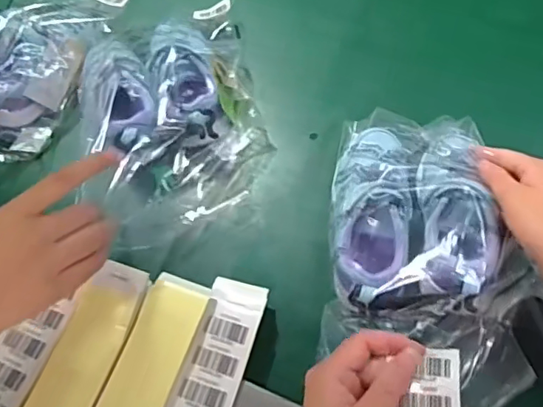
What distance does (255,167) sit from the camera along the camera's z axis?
1.926 feet

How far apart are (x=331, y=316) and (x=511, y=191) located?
0.623 ft

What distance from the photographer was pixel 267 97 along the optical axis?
2.033 ft

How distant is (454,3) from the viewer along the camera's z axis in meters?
0.686

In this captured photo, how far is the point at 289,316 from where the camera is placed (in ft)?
1.694

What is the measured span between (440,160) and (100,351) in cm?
34.6

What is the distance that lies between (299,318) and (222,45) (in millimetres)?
320

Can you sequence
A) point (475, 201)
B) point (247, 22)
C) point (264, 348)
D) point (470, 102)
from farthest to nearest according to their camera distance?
point (247, 22)
point (470, 102)
point (264, 348)
point (475, 201)

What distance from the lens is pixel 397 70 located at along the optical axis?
0.639m

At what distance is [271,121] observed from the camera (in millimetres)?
598

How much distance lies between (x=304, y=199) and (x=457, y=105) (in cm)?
22.6

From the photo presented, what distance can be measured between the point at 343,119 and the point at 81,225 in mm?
315

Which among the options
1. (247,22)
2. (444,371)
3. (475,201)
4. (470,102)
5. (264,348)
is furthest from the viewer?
(247,22)

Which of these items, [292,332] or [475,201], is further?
[292,332]

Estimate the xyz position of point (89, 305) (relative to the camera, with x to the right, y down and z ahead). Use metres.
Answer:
(-0.156, 0.082, 0.494)

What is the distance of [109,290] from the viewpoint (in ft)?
1.623

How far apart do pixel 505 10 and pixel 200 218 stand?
0.500 metres

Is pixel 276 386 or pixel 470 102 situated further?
pixel 470 102

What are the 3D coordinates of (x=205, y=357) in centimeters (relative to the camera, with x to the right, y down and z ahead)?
(-5.2, 12.2, 47.7)

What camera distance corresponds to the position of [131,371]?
1.538 feet

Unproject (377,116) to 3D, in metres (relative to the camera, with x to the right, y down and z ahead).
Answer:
(0.116, -0.096, 0.557)

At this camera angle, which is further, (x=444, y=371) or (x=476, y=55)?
(x=476, y=55)

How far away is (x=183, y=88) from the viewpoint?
22.29 inches
